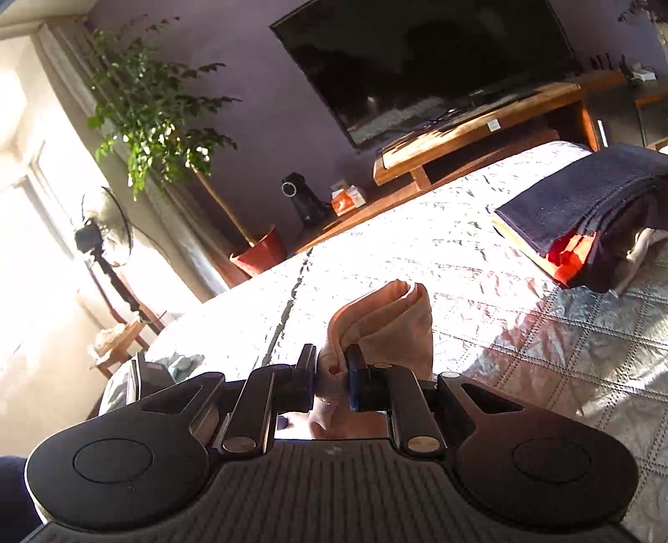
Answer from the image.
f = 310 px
depth of the spot at (359,155)

About 47.2 in.

Looking at this photo, what's the depth of the wooden bench near (480,130)?

About 32.7 in.

What distance separates the fan near (105,234) from the spot at (359,155)?

About 46.4 in.

Farther one, the fan near (105,234) or the television near (418,63)?

The fan.

